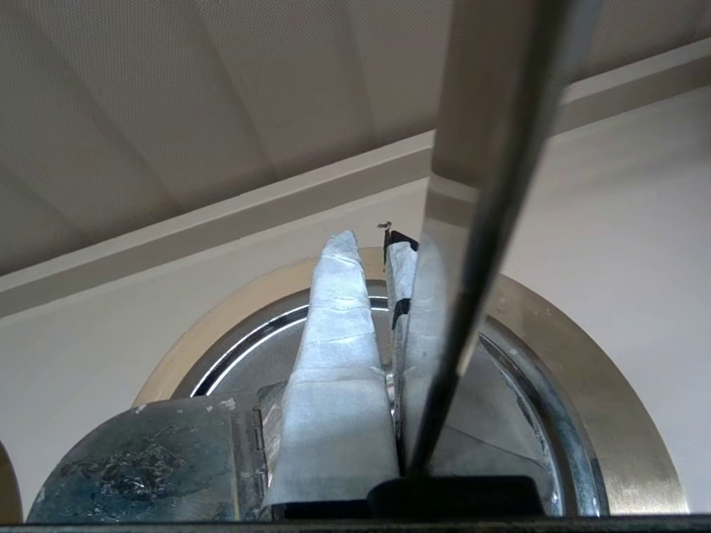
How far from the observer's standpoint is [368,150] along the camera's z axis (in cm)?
33.6

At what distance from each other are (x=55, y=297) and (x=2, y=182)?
9.7cm

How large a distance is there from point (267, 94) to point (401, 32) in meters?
0.082

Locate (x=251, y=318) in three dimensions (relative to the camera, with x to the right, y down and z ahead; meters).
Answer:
(-0.066, 0.033, 0.302)

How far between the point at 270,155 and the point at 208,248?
0.082 meters

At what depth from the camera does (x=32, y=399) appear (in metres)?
0.305

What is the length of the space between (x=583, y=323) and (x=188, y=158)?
0.252 meters

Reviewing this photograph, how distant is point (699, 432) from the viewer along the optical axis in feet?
0.741

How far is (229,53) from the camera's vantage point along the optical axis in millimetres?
243

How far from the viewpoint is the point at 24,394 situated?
1.009 ft

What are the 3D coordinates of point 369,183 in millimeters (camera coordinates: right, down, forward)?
(10, -56, 327)

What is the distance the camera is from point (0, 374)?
12.49 inches

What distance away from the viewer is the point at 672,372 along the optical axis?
24.4 cm

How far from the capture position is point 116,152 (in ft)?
0.895

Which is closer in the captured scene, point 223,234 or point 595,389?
point 595,389

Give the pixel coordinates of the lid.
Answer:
(526, 414)

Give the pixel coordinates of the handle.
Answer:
(490,184)

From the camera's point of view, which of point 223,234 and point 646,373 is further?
point 223,234
